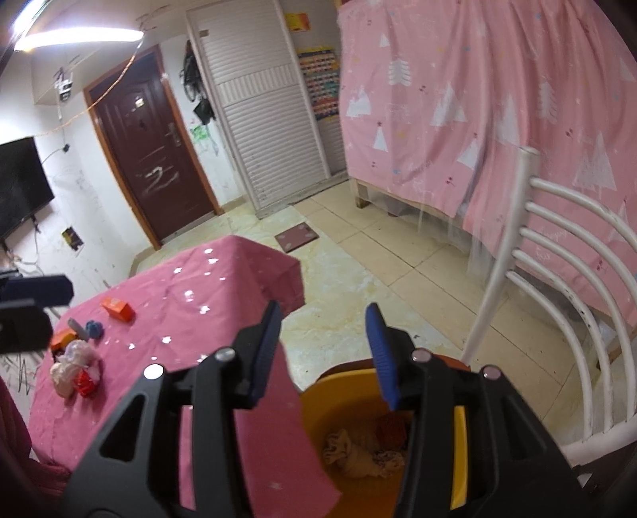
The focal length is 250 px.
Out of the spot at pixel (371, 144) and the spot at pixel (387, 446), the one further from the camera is the spot at pixel (371, 144).
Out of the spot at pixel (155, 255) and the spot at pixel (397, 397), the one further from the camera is the spot at pixel (155, 255).
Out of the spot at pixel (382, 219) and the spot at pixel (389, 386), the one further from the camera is the spot at pixel (382, 219).
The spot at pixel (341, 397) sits 29.8cm from the camera.
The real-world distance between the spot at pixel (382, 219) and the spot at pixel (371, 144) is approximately 53.7cm.
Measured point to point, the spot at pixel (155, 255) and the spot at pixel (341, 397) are 265.8cm apart.
